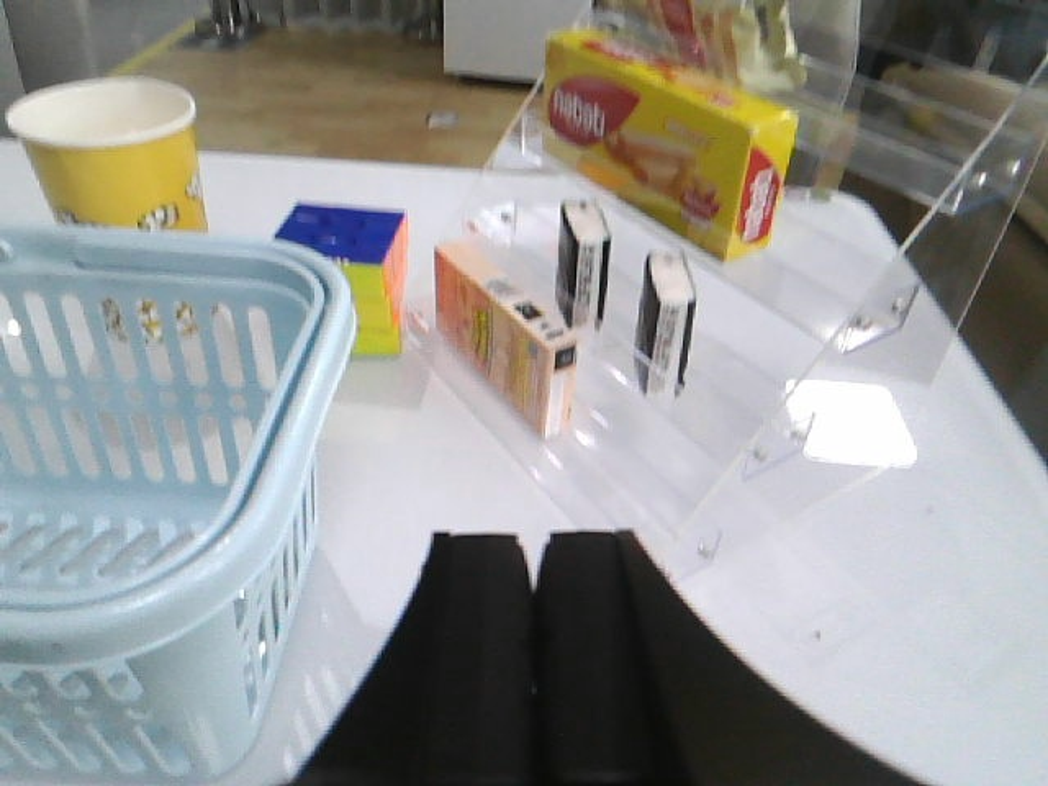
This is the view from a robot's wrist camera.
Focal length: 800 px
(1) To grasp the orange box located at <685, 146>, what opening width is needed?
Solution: 8.8 cm
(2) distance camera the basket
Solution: 43.1 cm
